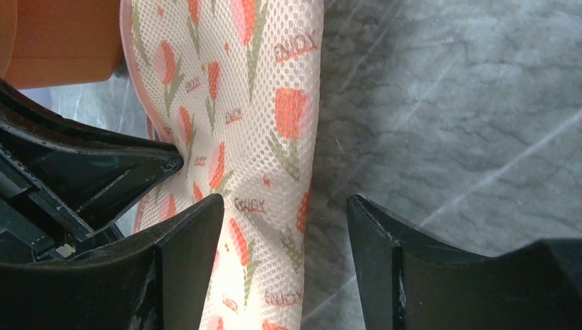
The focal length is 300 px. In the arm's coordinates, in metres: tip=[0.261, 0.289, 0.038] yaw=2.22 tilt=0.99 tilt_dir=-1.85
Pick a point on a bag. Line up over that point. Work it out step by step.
Bag: pixel (268, 124)
Going straight down, the gripper lands at: (284, 201)
Gap right in the picture ≈ 0.001 m
Gap up in the picture ≈ 0.038 m
Picture right, in the arm's axes = (cos(yaw), sin(yaw)) = (cos(2.22), sin(2.22)) = (-0.605, 0.797)
Picture up, in the arm's axes = (-sin(yaw), cos(yaw)) = (-0.797, -0.605)
Move = gap right × picture right + gap up × picture up = 0.001 × (-0.605, 0.797) + 0.038 × (-0.797, -0.605) = (-0.031, -0.022) m
Target = tip + move = (0.261, 0.289) + (-0.031, -0.022) = (0.230, 0.267) m
Distance to move = √((-0.031)² + (-0.022)²) = 0.038 m
Lined up already (within 0.02 m)? 0.038 ≥ 0.02, so no
